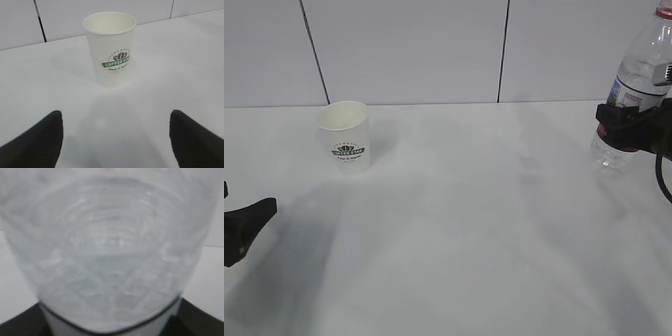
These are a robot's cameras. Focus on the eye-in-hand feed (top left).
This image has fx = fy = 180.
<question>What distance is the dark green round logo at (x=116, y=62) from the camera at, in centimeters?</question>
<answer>29.8 centimeters</answer>
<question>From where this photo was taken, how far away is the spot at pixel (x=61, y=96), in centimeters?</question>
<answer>32.7 centimeters</answer>
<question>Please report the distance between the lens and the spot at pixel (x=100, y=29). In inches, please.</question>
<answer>12.8 inches</answer>
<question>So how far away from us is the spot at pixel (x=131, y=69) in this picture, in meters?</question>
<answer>0.386 meters</answer>
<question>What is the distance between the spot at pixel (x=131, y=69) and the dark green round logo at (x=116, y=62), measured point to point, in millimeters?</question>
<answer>95 millimeters</answer>
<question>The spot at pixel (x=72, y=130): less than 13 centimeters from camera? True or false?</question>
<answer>false</answer>
